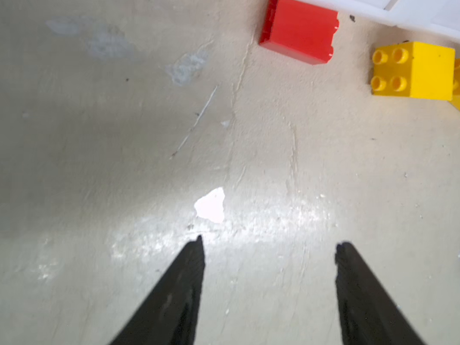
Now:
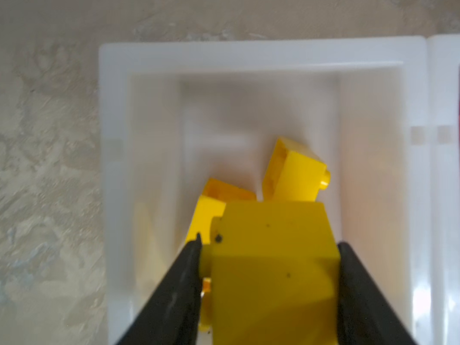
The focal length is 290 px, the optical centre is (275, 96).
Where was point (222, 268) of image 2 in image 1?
moved
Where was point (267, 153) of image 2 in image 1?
out of view
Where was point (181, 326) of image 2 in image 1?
on the gripper
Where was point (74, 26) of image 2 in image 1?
out of view
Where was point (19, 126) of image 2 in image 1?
out of view
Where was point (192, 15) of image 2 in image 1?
out of view
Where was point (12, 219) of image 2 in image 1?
out of view
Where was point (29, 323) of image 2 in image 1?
out of view
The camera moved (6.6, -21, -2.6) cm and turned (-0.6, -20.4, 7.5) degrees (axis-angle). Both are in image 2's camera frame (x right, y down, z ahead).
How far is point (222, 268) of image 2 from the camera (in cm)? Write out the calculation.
Match in image 1: it moved, so can't triangulate
Depth by eye ≈ 8.1 cm
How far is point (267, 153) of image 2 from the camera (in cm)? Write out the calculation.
Match in image 1: out of view, so can't triangulate
Depth by eye ≈ 17.8 cm
